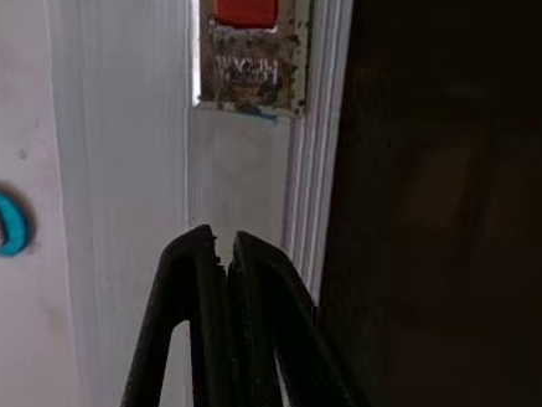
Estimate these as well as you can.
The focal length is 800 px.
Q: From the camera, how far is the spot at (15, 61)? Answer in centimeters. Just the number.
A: 44.2
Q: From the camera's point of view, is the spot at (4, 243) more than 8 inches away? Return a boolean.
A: True
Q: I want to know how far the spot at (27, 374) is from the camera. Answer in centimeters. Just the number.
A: 55.5
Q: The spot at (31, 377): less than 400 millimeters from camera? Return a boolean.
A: False
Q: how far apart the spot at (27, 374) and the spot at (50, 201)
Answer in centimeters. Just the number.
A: 15.1
